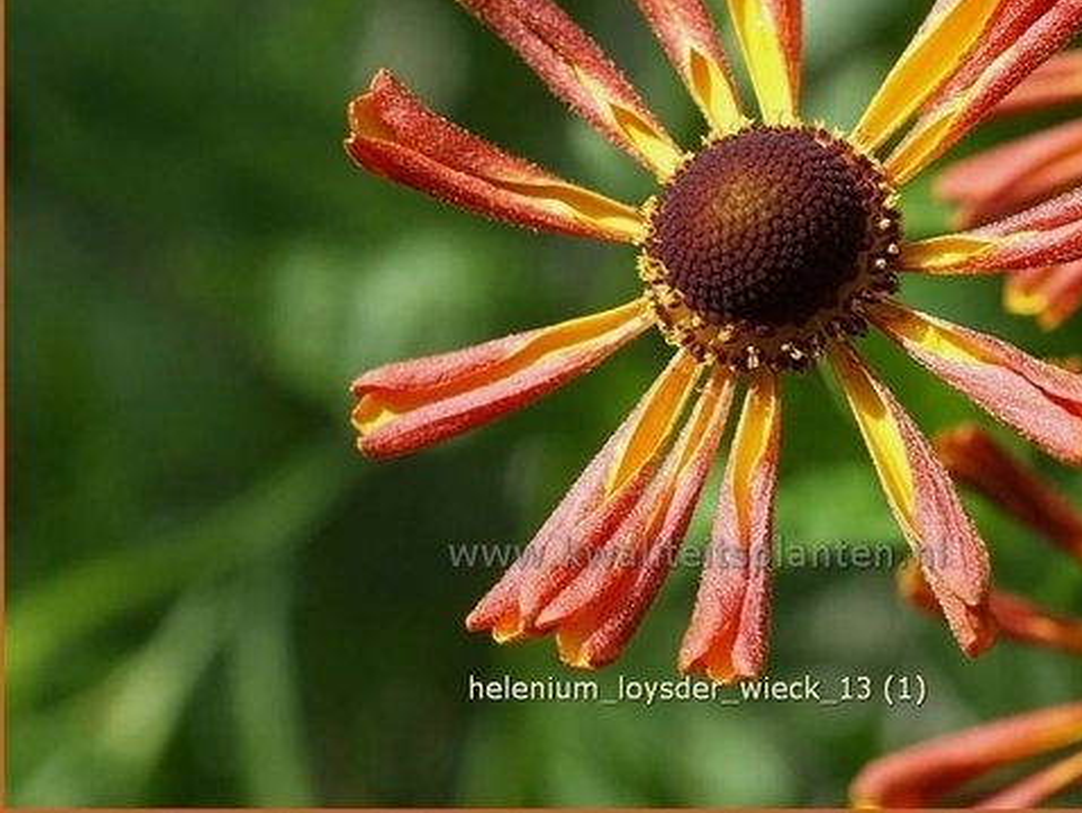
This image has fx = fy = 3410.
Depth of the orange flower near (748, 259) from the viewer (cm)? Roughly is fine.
Roughly 23 centimeters.
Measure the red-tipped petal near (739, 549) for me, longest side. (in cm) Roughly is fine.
Roughly 2 centimeters at its longest.
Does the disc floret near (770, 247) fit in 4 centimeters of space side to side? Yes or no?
Yes.
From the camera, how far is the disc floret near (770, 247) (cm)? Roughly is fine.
Maybe 23 centimeters.
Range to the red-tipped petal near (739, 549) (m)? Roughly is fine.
The depth is 0.23 meters.
